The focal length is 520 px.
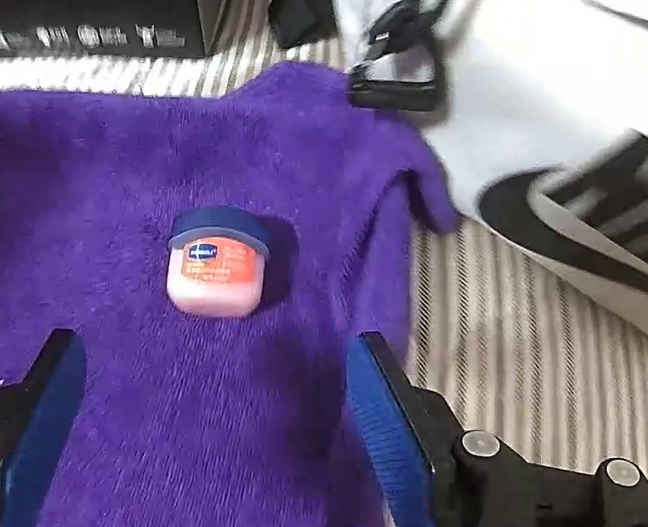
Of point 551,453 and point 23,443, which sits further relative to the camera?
point 551,453

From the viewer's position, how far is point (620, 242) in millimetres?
155

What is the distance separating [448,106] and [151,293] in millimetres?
125

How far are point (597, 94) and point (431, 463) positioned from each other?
0.366 ft

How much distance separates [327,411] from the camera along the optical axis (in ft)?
0.556

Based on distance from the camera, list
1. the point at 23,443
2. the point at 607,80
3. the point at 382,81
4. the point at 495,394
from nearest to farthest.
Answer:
1. the point at 23,443
2. the point at 607,80
3. the point at 382,81
4. the point at 495,394

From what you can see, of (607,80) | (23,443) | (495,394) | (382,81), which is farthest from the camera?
(495,394)

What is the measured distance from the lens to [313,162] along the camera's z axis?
19.1cm

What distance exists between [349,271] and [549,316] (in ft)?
0.291

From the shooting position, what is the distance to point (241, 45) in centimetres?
26.7

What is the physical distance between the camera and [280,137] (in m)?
0.191

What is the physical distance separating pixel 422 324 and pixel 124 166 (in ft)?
0.449

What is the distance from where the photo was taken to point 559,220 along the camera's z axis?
0.168 meters

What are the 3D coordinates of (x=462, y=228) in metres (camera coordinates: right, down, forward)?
(0.060, -0.014, 0.217)

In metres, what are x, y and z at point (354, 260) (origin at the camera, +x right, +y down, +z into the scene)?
(0.011, -0.001, 0.181)

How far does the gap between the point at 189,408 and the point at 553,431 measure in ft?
0.440

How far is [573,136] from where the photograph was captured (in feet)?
0.459

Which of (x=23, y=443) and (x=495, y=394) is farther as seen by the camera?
(x=495, y=394)

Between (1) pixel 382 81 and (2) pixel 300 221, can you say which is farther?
(2) pixel 300 221

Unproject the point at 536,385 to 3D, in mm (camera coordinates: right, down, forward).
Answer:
(83, 48, 185)

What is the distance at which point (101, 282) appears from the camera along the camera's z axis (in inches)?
7.32

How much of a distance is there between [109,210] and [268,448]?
0.115 m

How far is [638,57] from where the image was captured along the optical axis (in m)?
0.120
